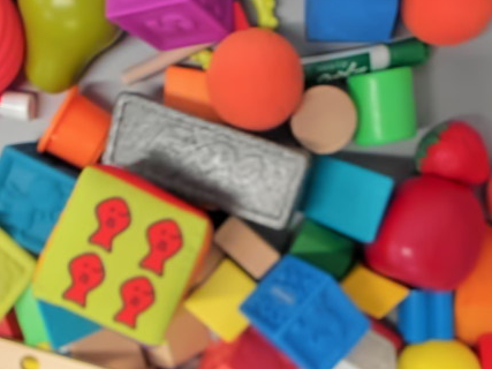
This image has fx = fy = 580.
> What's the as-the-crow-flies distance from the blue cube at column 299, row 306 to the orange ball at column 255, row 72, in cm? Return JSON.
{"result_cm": 14.1}
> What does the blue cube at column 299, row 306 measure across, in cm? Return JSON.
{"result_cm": 7.5}
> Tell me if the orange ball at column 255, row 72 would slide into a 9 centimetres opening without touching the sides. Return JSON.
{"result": true}
